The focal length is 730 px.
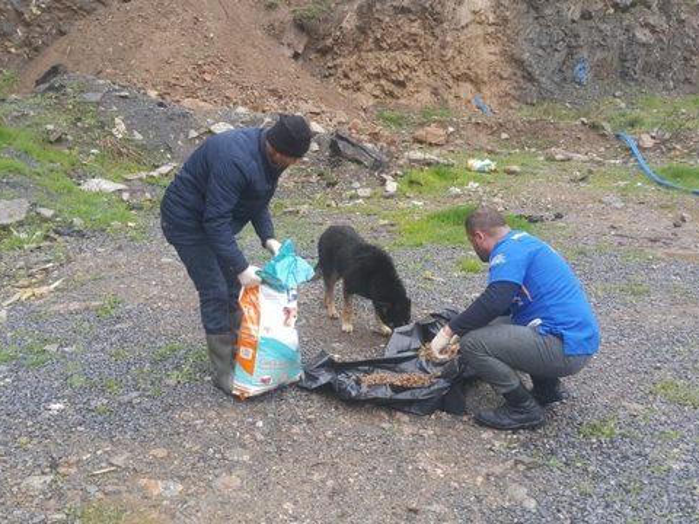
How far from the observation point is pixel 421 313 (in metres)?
6.43

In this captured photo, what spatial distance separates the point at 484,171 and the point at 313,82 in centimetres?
580

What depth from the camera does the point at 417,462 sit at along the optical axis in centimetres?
412

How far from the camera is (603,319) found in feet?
21.2

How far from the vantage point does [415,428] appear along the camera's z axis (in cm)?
447

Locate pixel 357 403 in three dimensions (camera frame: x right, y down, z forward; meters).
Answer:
(0.05, 0.90, 4.65)

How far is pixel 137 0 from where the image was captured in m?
16.6

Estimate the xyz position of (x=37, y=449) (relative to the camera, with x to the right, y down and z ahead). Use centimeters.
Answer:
(-176, 106, 408)

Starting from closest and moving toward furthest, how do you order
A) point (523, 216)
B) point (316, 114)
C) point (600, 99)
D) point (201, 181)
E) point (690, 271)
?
point (201, 181) → point (690, 271) → point (523, 216) → point (316, 114) → point (600, 99)

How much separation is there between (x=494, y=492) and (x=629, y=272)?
4.56 metres

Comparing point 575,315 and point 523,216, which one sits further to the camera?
point 523,216

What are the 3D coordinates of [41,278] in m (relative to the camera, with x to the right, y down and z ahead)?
(-3.15, 0.17, 7.39)

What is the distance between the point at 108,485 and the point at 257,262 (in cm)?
437

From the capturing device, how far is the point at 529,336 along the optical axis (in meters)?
4.32

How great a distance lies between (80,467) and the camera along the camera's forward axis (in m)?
3.91

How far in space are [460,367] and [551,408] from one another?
2.18 feet

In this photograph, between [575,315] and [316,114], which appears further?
[316,114]

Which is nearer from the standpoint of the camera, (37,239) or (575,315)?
(575,315)

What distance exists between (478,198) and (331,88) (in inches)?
301

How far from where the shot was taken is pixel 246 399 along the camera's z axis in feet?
15.2

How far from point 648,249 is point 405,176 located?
15.0ft

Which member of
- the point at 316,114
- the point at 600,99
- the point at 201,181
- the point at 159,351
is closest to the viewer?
the point at 201,181

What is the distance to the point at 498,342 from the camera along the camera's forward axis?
4.33 meters
